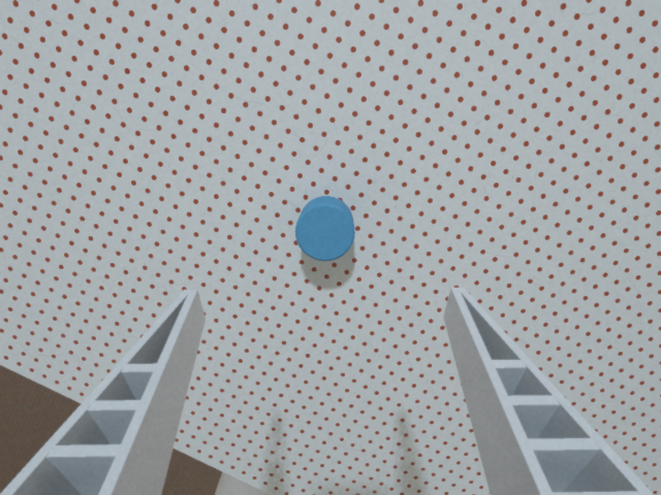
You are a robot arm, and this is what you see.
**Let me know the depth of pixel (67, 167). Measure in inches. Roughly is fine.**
8

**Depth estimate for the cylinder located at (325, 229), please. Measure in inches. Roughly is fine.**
8

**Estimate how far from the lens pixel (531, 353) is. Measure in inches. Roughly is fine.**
9

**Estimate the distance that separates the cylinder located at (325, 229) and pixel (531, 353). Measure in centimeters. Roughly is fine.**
15

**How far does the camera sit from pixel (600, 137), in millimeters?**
201

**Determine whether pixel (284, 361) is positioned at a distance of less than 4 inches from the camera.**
No.

